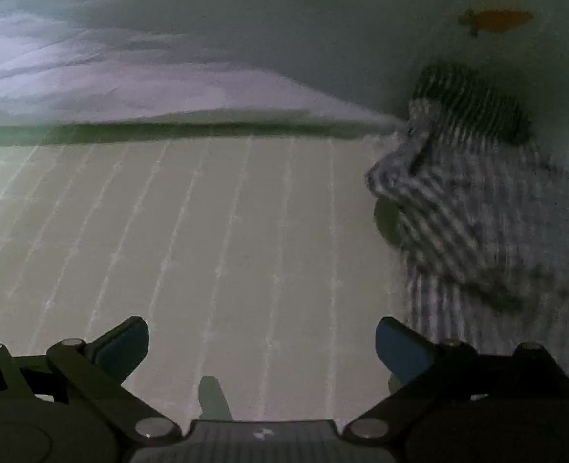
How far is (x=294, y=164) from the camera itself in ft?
1.01

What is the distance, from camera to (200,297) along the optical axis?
224mm

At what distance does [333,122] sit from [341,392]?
0.24m

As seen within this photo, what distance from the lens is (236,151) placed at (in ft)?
1.02

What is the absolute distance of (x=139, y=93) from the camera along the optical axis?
299 mm

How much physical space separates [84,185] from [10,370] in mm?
248

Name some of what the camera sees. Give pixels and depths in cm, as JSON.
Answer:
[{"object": "blanket", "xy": [214, 26], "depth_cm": 28.0}, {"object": "shirt", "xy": [482, 222], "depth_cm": 21.7}, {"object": "mat", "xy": [165, 246], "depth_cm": 24.5}, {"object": "carrot", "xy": [499, 21], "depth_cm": 26.0}]

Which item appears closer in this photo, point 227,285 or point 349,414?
point 349,414

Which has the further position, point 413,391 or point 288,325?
point 288,325

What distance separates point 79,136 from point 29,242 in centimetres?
13.5

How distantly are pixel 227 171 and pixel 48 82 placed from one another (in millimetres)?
203

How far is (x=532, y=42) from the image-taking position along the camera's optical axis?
0.27 meters

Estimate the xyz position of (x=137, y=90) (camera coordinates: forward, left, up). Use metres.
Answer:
(0.299, 0.134, 0.132)

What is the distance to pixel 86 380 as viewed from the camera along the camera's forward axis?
0.231 ft

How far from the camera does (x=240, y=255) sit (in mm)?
245

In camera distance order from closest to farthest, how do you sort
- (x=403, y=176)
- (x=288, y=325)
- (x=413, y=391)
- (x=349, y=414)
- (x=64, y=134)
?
(x=413, y=391)
(x=349, y=414)
(x=288, y=325)
(x=403, y=176)
(x=64, y=134)

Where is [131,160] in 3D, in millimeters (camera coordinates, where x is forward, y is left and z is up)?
(299, 136, 64)

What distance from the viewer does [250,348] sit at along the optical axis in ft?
0.67
